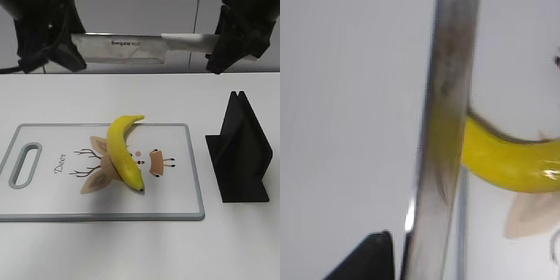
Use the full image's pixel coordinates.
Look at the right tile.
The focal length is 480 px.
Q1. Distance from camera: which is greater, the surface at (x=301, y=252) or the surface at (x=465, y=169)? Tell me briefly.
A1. The surface at (x=301, y=252) is deeper.

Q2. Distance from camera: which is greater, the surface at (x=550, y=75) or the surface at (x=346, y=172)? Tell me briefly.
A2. The surface at (x=346, y=172) is deeper.

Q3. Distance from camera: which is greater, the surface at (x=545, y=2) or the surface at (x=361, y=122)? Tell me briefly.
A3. The surface at (x=361, y=122) is deeper.

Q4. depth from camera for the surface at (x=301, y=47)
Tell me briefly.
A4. That's 45.7 cm.

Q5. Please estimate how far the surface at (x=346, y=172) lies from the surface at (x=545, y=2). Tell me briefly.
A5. Approximately 22.0 cm.

